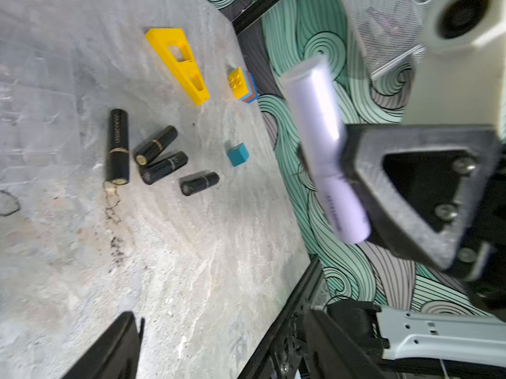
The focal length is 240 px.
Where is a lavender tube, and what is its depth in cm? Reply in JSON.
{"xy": [307, 84], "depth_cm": 8.6}
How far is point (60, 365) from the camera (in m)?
0.177
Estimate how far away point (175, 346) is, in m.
0.258
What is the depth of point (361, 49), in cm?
55.9
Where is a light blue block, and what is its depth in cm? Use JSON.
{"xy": [237, 154], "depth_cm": 46.4}
